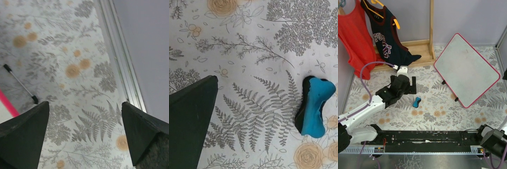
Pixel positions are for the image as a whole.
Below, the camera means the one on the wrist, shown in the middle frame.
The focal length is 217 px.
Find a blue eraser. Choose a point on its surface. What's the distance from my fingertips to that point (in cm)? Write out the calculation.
Where the fingertips would meet: at (282, 81), depth ≈ 14.9 cm
Blue eraser: at (315, 105), depth ≈ 26.8 cm
Forward = object depth - fingertip depth = 26.8 - 14.9 = 11.9 cm
Right of the fingertips ≈ 3.9 cm
Down from the fingertips ≈ 4.6 cm
Total distance = sqrt(forward^2 + right^2 + down^2) = sqrt(11.9^2 + 3.9^2 + 4.6^2) = 13.3 cm
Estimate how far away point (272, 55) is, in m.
0.29
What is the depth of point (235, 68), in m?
0.28
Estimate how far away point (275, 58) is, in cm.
29.0
